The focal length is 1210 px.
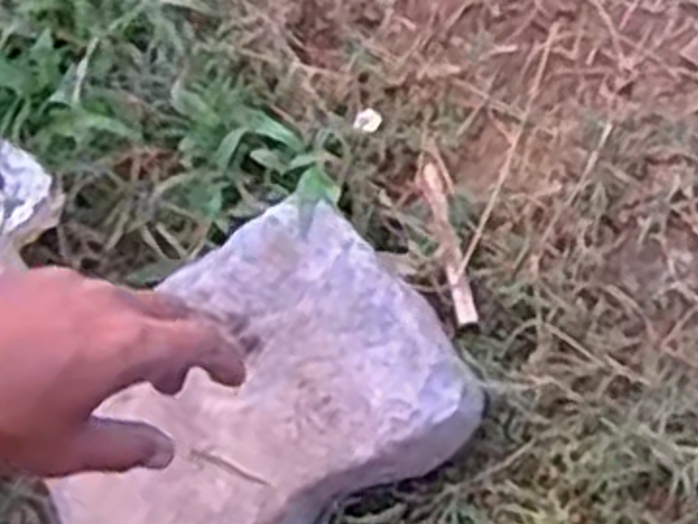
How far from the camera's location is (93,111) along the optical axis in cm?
90.6

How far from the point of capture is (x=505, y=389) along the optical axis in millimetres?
761

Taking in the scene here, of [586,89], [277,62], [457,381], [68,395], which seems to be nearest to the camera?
[68,395]

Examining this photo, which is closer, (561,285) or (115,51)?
(561,285)

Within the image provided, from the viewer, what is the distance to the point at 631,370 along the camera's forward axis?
2.449ft

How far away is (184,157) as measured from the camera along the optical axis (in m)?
0.899

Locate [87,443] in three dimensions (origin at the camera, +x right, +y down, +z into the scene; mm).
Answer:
(-107, 75, 515)

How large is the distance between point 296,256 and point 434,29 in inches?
8.16

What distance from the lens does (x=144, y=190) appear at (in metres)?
0.902

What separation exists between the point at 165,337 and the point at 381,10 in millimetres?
427

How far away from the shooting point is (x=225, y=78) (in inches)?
35.15

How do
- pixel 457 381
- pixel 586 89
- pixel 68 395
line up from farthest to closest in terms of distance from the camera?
pixel 586 89, pixel 457 381, pixel 68 395

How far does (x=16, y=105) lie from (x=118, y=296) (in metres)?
0.457

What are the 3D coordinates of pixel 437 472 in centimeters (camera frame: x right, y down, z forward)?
(5.7, 13.6, 77.7)

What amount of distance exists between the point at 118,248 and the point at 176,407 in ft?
0.592

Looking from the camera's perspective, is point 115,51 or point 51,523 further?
point 115,51

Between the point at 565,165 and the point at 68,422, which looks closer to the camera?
the point at 68,422

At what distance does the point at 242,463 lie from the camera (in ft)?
2.447

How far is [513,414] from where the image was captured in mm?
770

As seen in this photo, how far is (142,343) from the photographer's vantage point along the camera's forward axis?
516 millimetres

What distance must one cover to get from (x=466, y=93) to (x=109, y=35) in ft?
0.926

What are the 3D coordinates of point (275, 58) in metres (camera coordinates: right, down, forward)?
(-0.053, -0.149, 0.893)

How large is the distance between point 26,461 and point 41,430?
0.050ft
